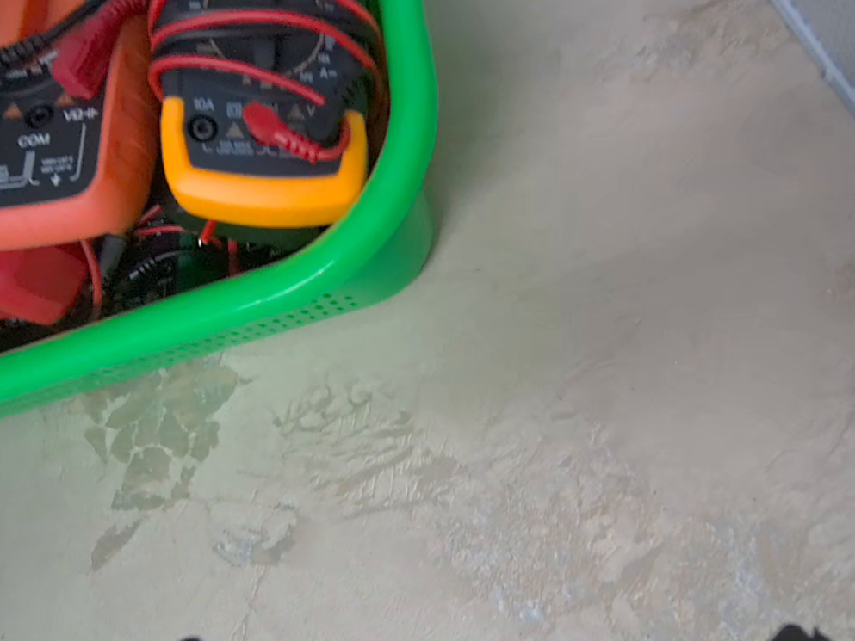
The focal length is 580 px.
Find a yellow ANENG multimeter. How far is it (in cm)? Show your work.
Pixel: (265, 77)
Endpoints: (151, 31), (379, 31)
Apparent size = 379 - 151 = 228 px
True size ≈ 7.2 cm
Depth = focal length * true size / apparent size = 580 * 7.2 / 228 = 18.3 cm
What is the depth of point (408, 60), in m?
0.200
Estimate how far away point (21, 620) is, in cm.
30.3
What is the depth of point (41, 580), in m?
0.306
